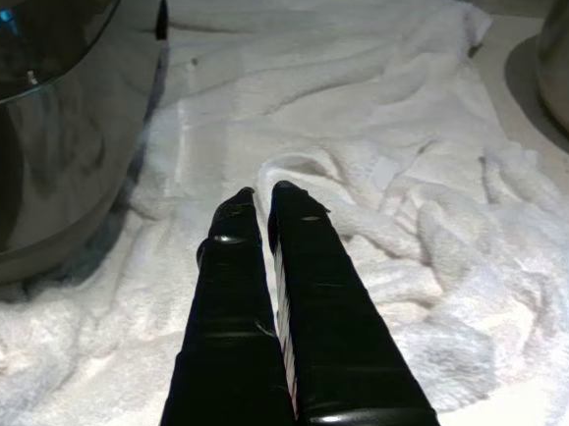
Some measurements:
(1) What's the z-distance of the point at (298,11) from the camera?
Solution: 62.7 centimetres
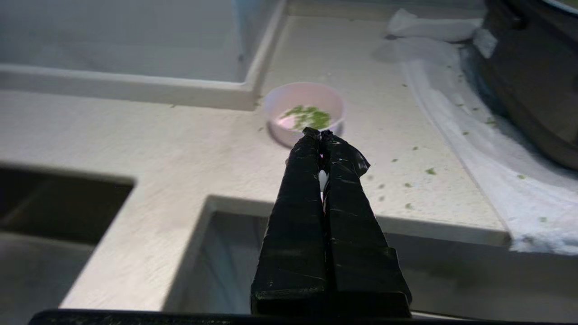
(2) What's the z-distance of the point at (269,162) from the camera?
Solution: 41.3 centimetres
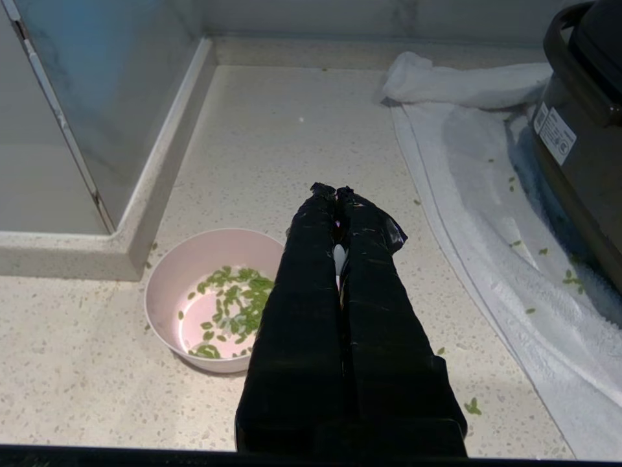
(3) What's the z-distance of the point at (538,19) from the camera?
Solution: 60.7 centimetres
